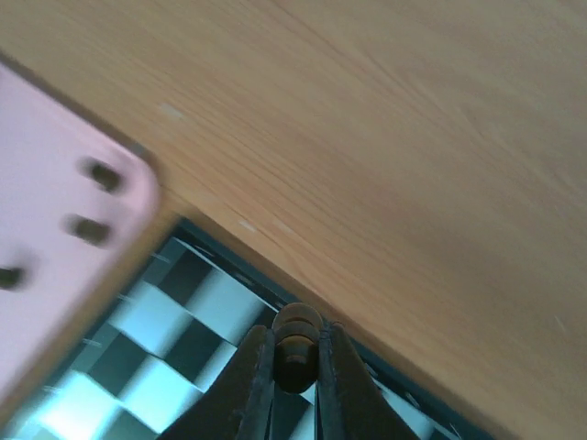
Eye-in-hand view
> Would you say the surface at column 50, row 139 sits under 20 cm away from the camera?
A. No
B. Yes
A. No
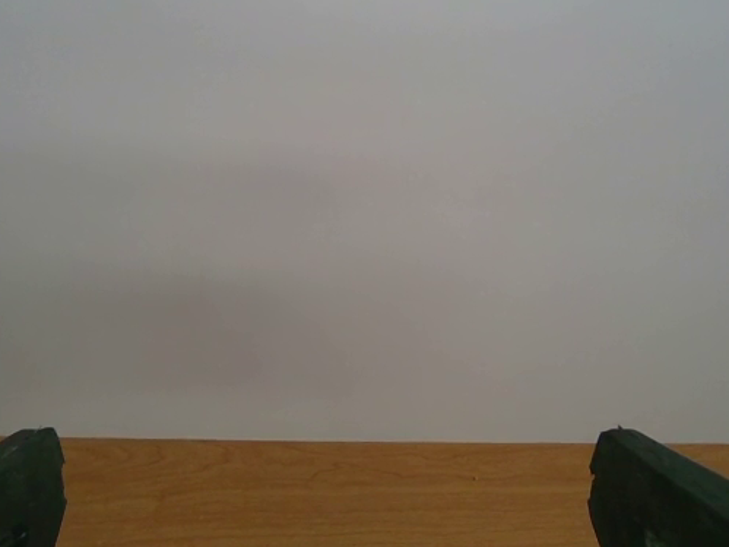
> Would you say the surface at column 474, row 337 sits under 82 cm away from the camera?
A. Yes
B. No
A. Yes
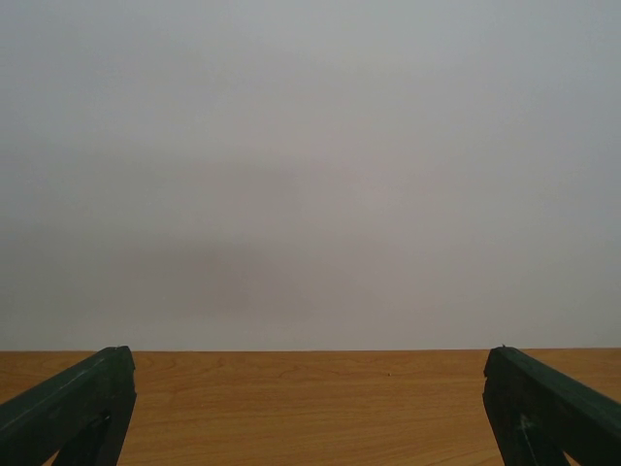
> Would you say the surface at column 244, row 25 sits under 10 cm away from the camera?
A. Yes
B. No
B. No
